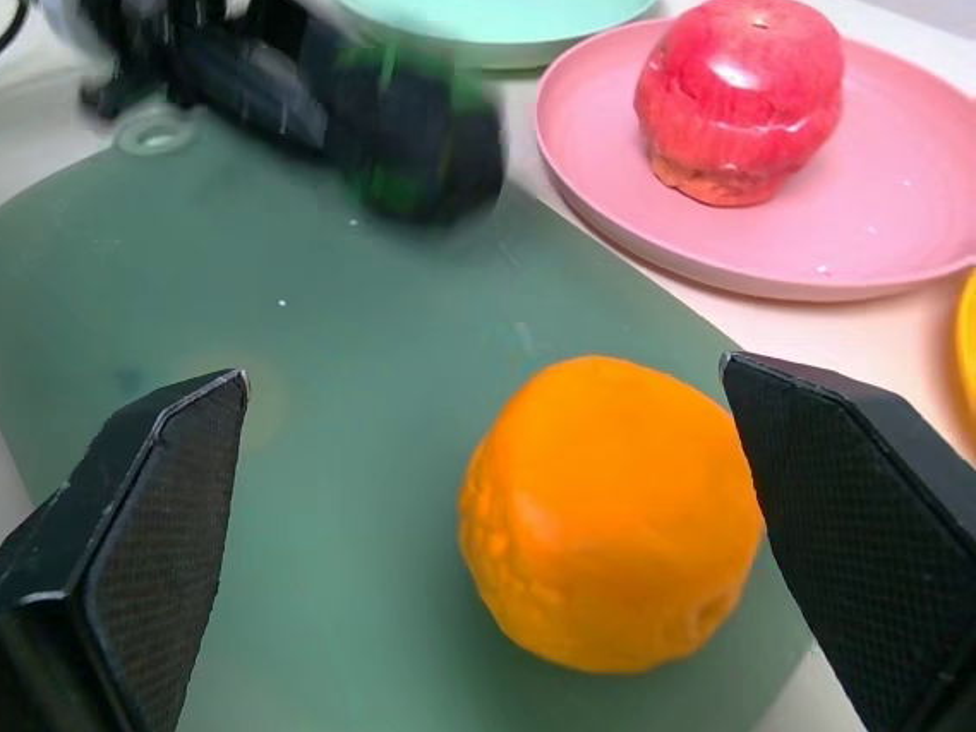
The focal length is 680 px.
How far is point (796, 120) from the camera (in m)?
0.245
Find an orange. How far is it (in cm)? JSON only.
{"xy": [611, 530], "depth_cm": 13.1}
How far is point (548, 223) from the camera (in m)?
0.274
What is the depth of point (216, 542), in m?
0.084
